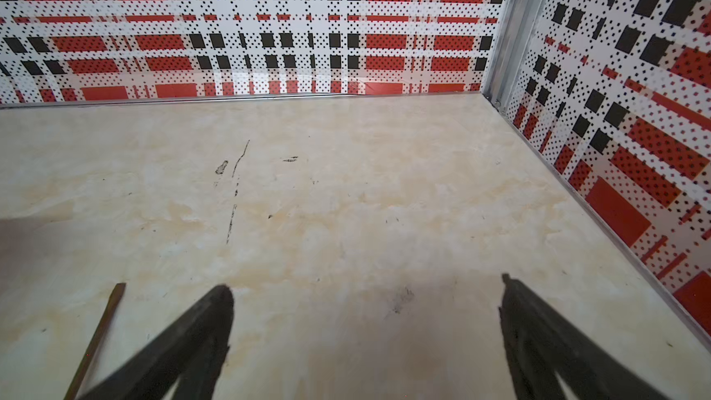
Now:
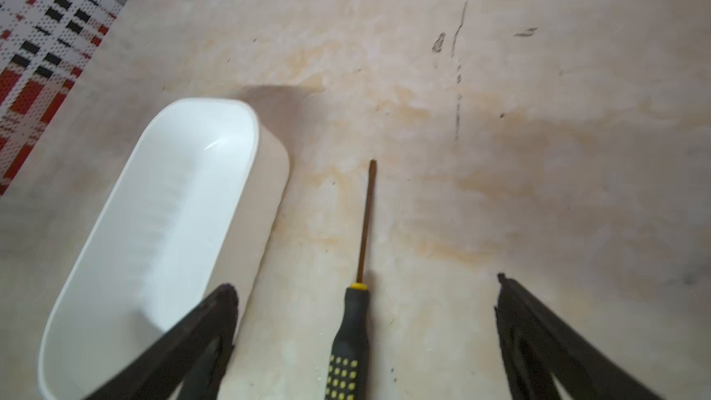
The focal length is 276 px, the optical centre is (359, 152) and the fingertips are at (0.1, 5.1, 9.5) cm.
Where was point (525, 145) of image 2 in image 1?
[287, 236]
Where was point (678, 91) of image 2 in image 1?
[378, 188]
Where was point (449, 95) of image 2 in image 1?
[225, 206]
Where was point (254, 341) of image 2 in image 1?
out of view
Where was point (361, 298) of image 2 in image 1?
out of view
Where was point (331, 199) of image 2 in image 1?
[32, 354]
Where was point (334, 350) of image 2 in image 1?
out of view
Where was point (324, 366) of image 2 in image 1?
out of view
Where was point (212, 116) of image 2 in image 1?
out of view
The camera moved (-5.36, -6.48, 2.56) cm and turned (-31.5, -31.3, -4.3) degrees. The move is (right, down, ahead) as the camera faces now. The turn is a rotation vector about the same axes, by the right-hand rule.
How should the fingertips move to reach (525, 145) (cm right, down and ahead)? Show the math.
In image 1: (287, 236)
Lens distortion: small
Without the rotation = (287, 236) rotated by (31.5, 31.3, 4.3) degrees = (446, 77)
Disparity in x = 446 − 525 = -79 px
Pixels from centre = 446 − 359 = 87 px
Depth = (focal length × move right − pixels from centre × move ahead) ÷ disparity = (276 × (-5.36) − 87 × 2.56) ÷ (-79) = (-1479.36 − 222.72) ÷ (-79) = -1702.08 ÷ (-79) = 21.5 cm
Right of the camera = (x − centre x) × depth ÷ focal length = (525 − 359) × 21.5 ÷ 276 = 12.9 cm
Down from the camera = (y − centre y) × depth ÷ focal length = (145 − 152) × 21.5 ÷ 276 = -0.5 cm
Offset = (right, down, depth) − fingertips = (12.9, -0.5, 21.5) − (0.1, 5.1, 9.5) = (12.8, -5.6, 12.0) cm
Between the fingers? no
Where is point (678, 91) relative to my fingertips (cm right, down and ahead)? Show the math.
In image 1: (378, 188)
Lens distortion: small
Without the rotation = (378, 188) rotated by (31.5, 31.3, 4.3) degrees = (573, 23)
Disparity in x = 573 − 678 = -105 px
Pixels from centre = 573 − 359 = 214 px
Depth = (focal length × move right − pixels from centre × move ahead) ÷ disparity = (276 × (-5.36) − 214 × 2.56) ÷ (-105) = (-1479.36 − 547.84) ÷ (-105) = -2027.2 ÷ (-105) = 19.3 cm
Right of the camera ≈ 22.4 cm
Down from the camera ≈ -4.0 cm
Offset = (right, down, depth) − fingertips = (22.4, -4.0, 19.3) − (0.1, 5.1, 9.5) = (22.3, -9.1, 9.8) cm
Between the fingers? no
